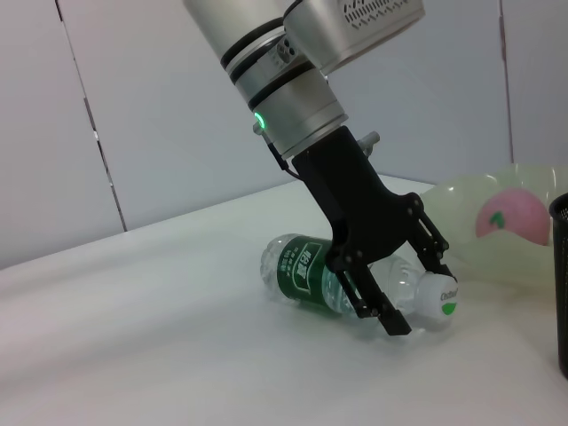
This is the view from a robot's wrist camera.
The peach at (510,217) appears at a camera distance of 49 centimetres.
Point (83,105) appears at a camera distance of 81 centimetres.
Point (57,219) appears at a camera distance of 83 centimetres.
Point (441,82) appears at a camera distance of 71 centimetres.
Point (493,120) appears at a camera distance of 65 centimetres.
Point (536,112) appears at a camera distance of 59 centimetres.
